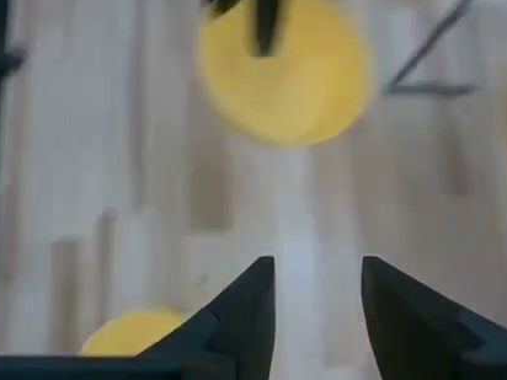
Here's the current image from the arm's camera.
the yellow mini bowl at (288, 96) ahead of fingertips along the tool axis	17.1 cm
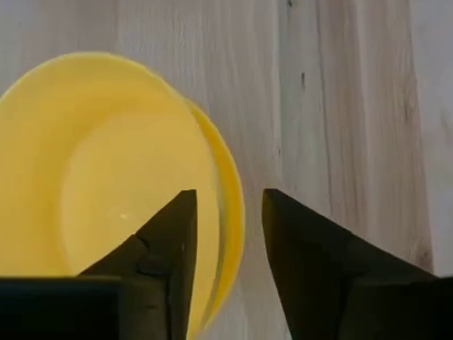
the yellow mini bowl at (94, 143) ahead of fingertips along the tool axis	5.6 cm
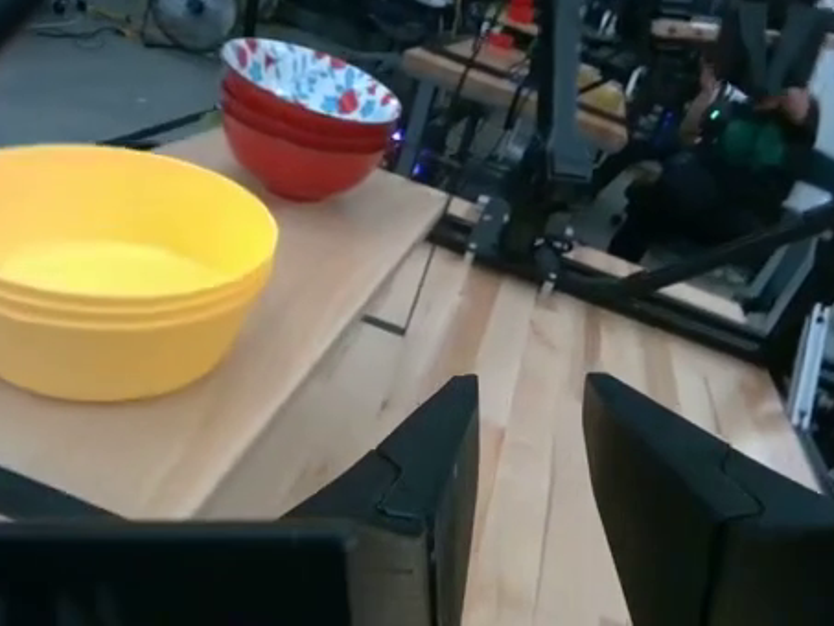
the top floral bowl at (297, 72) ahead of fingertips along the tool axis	36.9 cm
